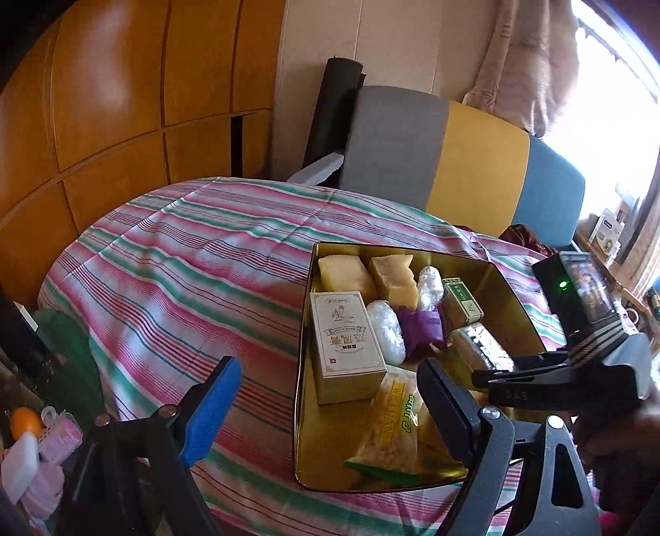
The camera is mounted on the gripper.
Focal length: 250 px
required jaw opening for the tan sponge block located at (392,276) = 5 centimeters.
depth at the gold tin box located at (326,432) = 19 centimeters.
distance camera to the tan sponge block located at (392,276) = 29 centimeters.
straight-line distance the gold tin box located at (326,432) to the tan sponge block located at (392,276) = 18 centimeters.
